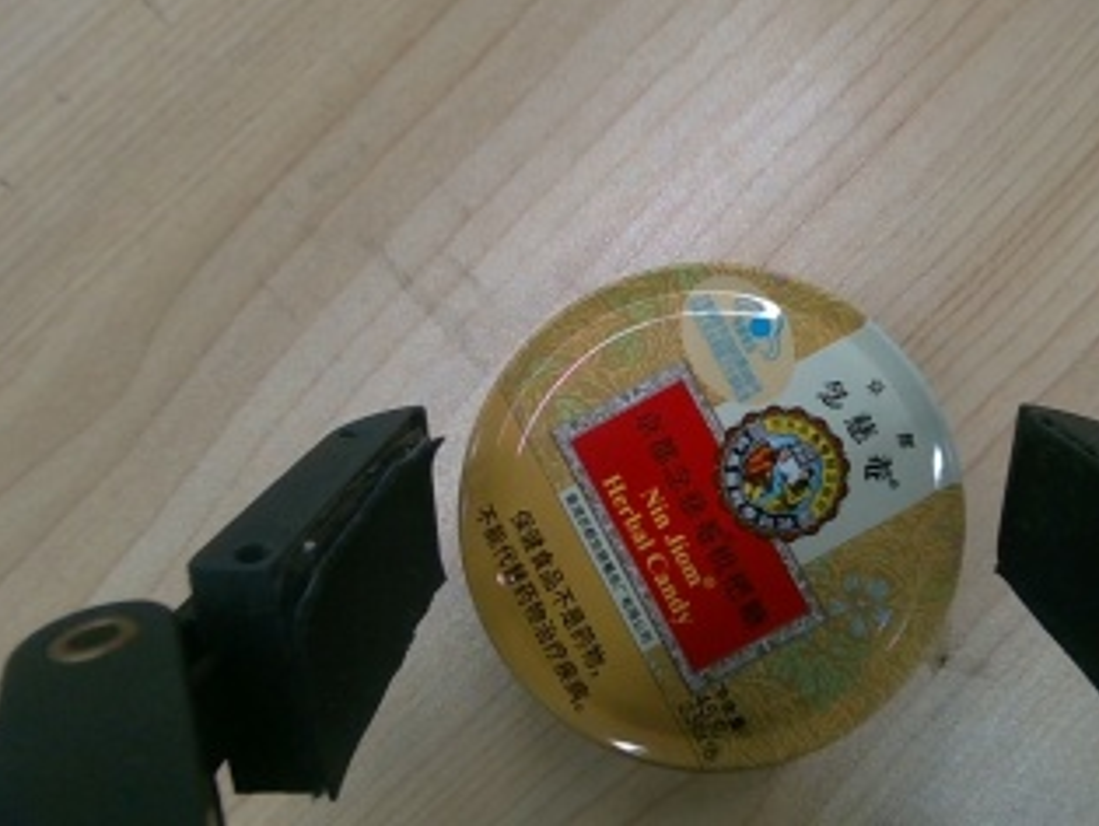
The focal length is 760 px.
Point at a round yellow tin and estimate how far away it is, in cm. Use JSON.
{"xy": [715, 502], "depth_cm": 10.0}
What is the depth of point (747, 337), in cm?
10.3
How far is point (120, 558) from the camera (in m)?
0.135
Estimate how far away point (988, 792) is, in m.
0.126
